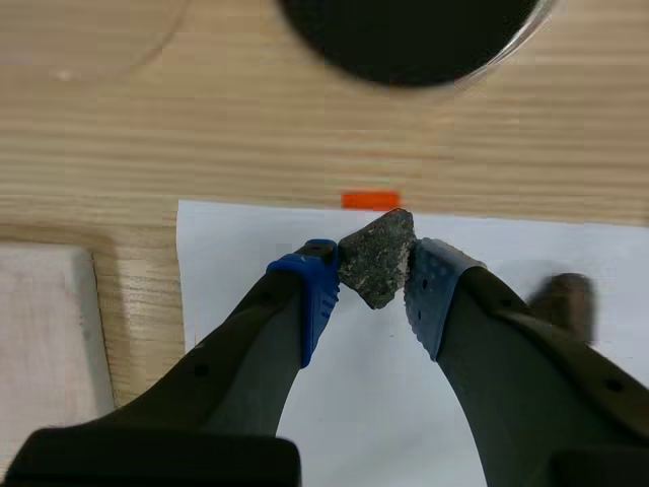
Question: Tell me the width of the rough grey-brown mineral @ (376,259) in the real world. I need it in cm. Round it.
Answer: 2 centimetres

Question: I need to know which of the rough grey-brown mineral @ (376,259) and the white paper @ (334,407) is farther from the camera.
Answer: the white paper

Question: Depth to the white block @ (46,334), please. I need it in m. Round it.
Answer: 0.14 metres

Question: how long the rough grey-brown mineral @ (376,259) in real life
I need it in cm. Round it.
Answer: 3 centimetres

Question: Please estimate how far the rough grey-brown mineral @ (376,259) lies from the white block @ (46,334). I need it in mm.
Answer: 123 millimetres

